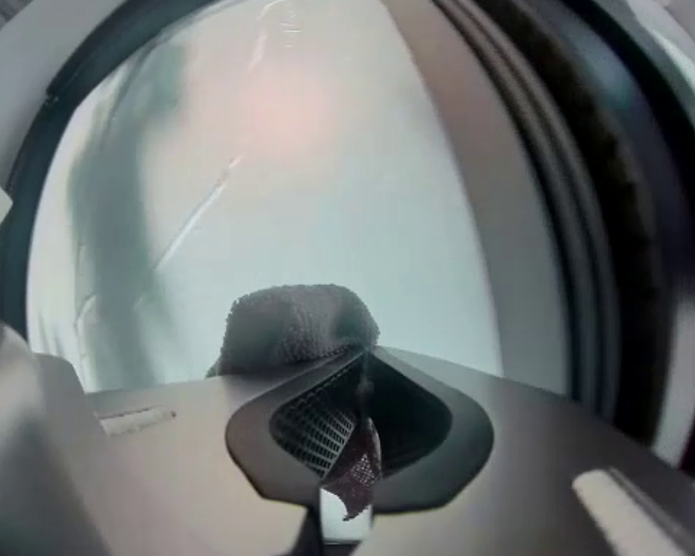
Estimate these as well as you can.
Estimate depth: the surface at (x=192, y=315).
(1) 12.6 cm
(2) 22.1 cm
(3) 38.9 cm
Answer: 1
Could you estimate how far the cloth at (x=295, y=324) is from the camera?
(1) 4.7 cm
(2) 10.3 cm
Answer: 2
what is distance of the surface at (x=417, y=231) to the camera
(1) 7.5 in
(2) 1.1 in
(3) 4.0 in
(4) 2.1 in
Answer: 3
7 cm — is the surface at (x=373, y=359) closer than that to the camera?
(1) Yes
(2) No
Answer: 2
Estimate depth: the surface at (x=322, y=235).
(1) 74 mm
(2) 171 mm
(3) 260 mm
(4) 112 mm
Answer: 4
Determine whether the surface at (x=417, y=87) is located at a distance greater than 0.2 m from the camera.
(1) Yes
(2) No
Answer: 2
